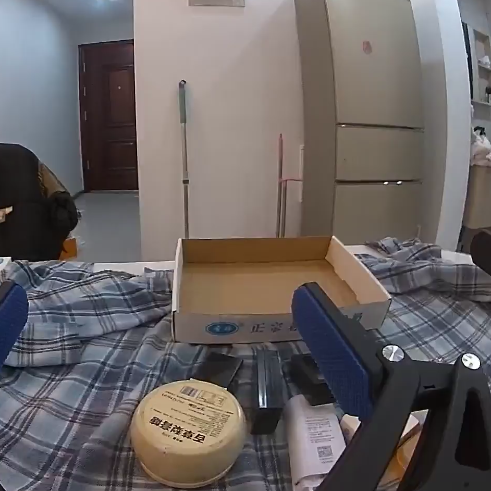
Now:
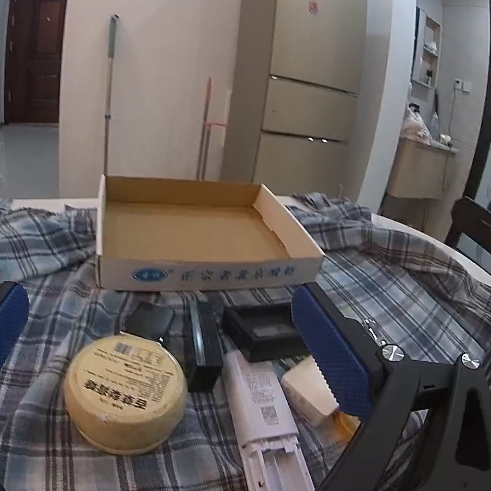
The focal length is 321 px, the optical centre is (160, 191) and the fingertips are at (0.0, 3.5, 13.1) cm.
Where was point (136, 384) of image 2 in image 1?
[197, 421]
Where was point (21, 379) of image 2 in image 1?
[93, 419]
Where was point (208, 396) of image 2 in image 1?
[269, 438]
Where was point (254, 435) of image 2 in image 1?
[307, 472]
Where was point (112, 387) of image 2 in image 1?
[175, 423]
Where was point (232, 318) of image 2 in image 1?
[298, 366]
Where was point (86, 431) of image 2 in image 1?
[147, 464]
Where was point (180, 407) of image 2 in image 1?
[237, 444]
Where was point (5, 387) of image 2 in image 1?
[77, 425]
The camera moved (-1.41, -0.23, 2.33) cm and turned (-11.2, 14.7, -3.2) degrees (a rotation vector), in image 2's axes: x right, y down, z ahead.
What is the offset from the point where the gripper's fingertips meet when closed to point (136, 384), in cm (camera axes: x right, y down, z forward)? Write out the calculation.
Match in image 1: (197, 421)
Lens distortion: too large to triangulate
Depth: about 15.2 cm
Right of the camera: about -1.3 cm
Down from the camera: about 10.5 cm
Offset = (right, down, depth) - fingertips = (-1.3, 10.5, 15.2) - (0.0, 3.5, 13.1) = (-1.3, 7.0, 2.1) cm
Would the fingertips close on that exact spot? no
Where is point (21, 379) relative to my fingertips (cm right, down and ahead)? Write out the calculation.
Match in image 1: (93, 419)
Lens distortion: too large to triangulate
Depth: about 18.5 cm
Right of the camera: about -9.9 cm
Down from the camera: about 13.4 cm
Offset = (right, down, depth) - fingertips = (-9.9, 13.4, 18.5) - (0.0, 3.5, 13.1) = (-9.9, 9.9, 5.4) cm
Would the fingertips close on that exact spot? no
